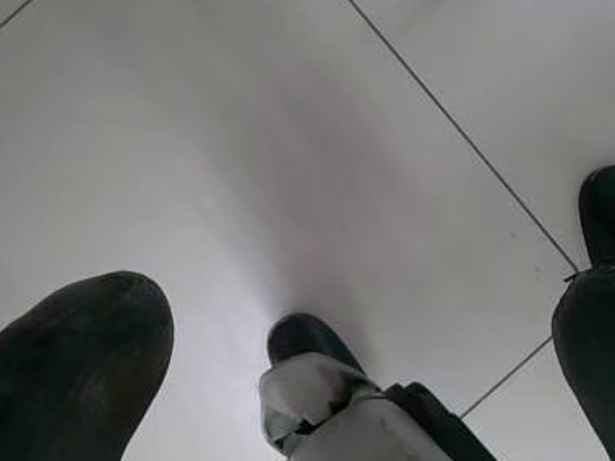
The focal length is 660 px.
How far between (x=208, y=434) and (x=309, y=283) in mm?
173

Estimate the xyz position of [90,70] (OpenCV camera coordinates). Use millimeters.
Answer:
(-203, -149, 626)

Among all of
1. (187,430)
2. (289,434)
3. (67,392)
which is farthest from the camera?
(187,430)

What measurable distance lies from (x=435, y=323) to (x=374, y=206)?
12.7 centimetres

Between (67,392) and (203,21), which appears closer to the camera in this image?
(67,392)

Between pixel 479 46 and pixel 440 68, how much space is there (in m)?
0.04

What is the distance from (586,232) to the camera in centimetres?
65.3

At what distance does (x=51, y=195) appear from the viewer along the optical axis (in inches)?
24.28

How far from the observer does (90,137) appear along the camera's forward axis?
0.62 m

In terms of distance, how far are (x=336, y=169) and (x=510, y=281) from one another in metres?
0.20

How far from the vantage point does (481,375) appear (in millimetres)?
628

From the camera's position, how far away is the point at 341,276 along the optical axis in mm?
627

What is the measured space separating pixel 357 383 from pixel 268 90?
1.272ft

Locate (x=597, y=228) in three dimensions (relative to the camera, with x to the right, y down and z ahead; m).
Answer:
(0.284, -0.002, 0.642)

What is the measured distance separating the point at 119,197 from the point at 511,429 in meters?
0.44

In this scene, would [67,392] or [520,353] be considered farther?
[520,353]

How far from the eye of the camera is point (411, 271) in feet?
2.07

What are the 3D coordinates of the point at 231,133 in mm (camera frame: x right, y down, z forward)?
(-71, -90, 625)

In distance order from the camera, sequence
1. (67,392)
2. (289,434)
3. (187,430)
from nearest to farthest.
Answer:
(67,392), (289,434), (187,430)

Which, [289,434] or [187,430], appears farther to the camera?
[187,430]

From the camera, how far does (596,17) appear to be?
64.5 centimetres

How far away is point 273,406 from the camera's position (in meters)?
0.31

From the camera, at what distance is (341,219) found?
2.063ft
